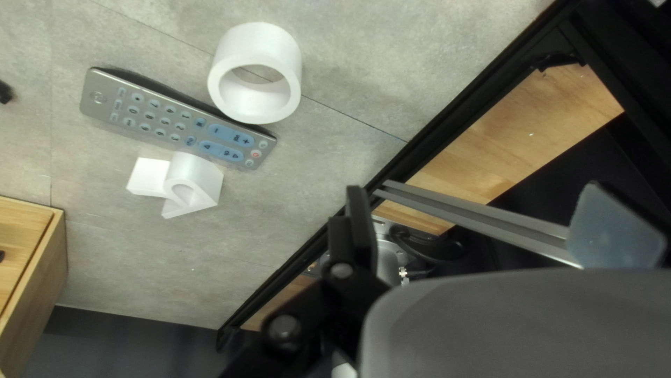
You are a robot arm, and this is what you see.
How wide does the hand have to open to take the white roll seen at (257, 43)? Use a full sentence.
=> The white roll seen at (257, 43) has a width of 6.2 centimetres.
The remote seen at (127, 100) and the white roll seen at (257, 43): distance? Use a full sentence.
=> The distance from the remote seen at (127, 100) to the white roll seen at (257, 43) is 11.6 centimetres.
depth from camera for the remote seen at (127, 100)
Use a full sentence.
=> The depth of the remote seen at (127, 100) is 28.9 centimetres.
